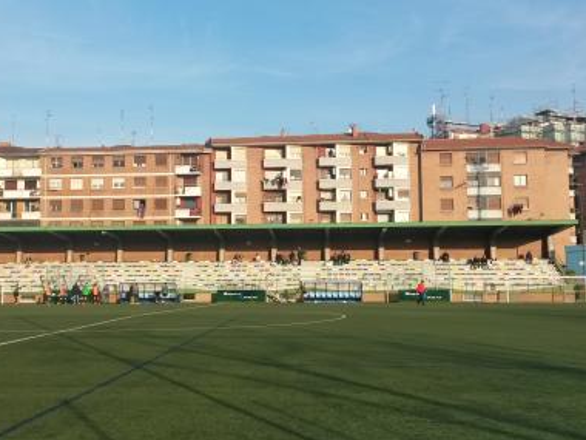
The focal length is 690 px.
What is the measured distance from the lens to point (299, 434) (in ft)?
26.2

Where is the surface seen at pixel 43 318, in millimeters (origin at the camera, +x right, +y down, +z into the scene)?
(-11460, 4555, 31116)

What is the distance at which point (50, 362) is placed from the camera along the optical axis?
14730mm

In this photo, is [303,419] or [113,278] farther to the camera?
[113,278]

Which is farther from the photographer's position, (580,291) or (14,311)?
(580,291)

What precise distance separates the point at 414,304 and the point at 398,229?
22237mm

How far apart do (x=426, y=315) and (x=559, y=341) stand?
14.3m

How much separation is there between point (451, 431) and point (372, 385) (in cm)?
342

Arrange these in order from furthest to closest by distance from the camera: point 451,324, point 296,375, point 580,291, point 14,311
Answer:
point 580,291 → point 14,311 → point 451,324 → point 296,375

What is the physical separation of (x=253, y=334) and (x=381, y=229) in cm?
4937

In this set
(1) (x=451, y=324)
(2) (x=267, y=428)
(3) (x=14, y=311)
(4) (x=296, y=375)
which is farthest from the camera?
(3) (x=14, y=311)

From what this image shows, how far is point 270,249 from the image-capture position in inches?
2920

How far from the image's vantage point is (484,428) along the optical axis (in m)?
8.34

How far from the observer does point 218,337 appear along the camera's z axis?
68.4 ft

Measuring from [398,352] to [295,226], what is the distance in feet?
173

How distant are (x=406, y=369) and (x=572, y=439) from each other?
5753 millimetres

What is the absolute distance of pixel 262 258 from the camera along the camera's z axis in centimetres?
7424

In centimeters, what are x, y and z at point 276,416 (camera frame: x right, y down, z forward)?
(-22, 256, 903)

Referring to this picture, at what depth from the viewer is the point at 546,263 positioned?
6873 centimetres

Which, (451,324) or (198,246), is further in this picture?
(198,246)

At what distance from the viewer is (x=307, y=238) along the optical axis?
73.2 meters

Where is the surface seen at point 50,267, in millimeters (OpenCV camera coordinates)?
(-24373, 4823, 67915)

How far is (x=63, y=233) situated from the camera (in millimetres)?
71756
